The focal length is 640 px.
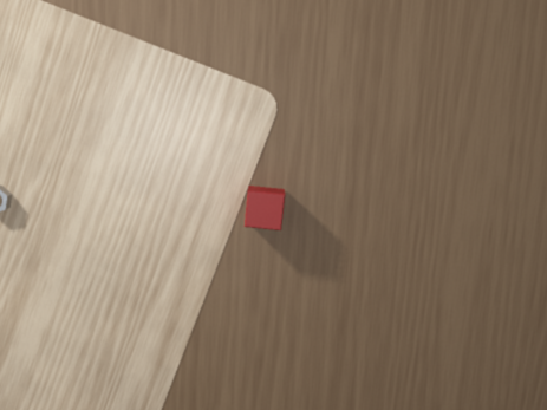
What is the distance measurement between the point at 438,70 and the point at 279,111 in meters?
0.104

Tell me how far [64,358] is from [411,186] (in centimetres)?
26.3

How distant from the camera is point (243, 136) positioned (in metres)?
0.413

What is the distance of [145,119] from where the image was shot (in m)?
0.410

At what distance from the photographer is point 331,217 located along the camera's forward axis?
16.65 inches

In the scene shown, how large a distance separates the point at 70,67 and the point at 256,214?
0.492 ft

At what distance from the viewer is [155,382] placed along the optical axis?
44.0 centimetres

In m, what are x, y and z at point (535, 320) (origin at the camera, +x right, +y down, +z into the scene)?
(0.179, 0.079, 0.437)

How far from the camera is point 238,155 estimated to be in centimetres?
41.5

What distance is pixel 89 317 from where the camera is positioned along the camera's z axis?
0.431 meters

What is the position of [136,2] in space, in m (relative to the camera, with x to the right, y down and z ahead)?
(-0.085, -0.125, 0.399)

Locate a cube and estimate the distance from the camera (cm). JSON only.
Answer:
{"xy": [265, 208], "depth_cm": 39.7}

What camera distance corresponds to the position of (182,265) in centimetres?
42.6

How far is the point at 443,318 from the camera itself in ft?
1.429

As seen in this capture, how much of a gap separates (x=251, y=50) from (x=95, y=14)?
0.326 ft
